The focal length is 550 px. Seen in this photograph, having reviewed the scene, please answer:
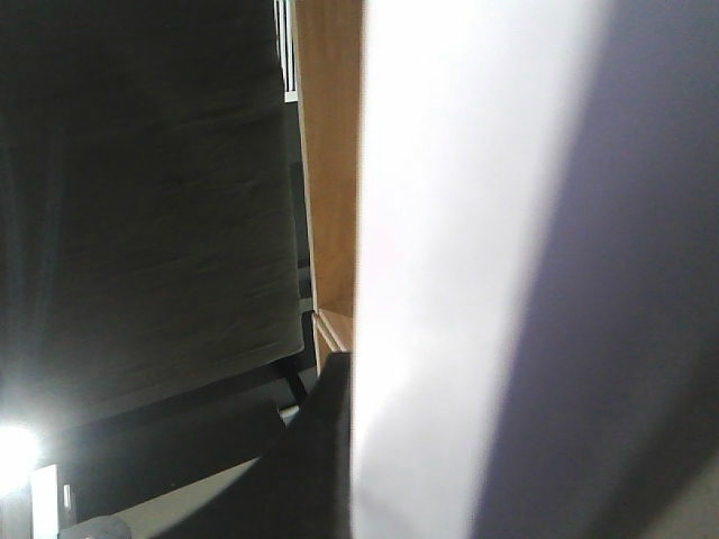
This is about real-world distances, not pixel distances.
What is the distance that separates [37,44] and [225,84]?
0.254 metres

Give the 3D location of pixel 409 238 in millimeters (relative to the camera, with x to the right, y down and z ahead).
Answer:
(6, -1, 62)

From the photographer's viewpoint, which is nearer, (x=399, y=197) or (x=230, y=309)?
(x=399, y=197)

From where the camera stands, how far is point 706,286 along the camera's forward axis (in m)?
0.047

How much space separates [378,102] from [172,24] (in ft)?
2.791

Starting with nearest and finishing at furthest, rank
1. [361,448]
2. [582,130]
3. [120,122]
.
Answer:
1. [582,130]
2. [361,448]
3. [120,122]

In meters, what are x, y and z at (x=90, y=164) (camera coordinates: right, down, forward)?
(-0.408, -0.131, 0.851)

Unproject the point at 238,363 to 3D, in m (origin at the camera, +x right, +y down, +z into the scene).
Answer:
(-0.238, 0.224, 1.102)

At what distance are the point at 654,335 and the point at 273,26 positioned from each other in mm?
893

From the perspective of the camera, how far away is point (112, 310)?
3.144 feet

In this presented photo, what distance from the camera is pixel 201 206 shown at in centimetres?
94.0

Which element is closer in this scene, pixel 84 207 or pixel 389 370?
pixel 389 370

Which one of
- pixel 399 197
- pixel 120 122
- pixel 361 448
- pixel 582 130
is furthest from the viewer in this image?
pixel 120 122

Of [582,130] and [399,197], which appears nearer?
[582,130]

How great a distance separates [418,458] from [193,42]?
0.865 m

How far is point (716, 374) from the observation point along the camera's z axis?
69 millimetres

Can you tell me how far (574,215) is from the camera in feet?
0.138

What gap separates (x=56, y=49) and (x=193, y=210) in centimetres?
30.1

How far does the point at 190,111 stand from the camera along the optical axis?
0.870 meters

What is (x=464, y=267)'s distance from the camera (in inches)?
2.07

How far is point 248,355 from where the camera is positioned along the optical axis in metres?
1.104

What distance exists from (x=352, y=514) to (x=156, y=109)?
0.866 metres

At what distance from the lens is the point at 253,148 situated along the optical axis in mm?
933
